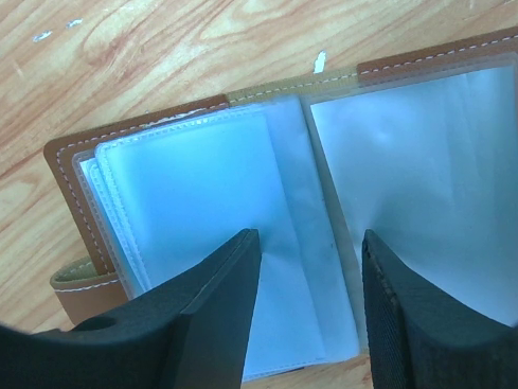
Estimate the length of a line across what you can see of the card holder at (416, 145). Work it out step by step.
Actual size: about 9.8 cm
Edge pixels: (296, 80), (348, 357)
Size in the image = sqrt((348 - 296)^2 + (357 - 80)^2) = 282 px
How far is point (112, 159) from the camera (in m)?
0.131
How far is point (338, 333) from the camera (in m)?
0.159
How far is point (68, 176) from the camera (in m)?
0.135
